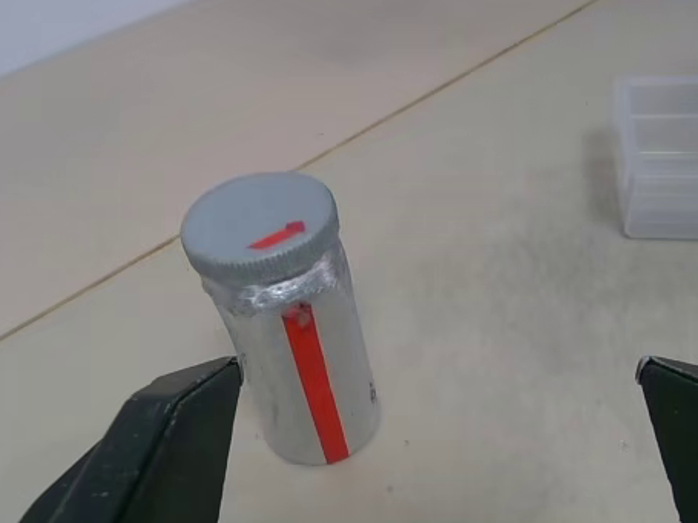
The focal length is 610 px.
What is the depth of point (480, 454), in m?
0.239
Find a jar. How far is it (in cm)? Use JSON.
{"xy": [304, 376], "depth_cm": 21.0}
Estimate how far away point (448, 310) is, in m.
0.294
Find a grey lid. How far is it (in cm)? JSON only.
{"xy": [260, 229], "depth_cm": 18.5}
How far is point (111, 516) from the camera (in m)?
0.060
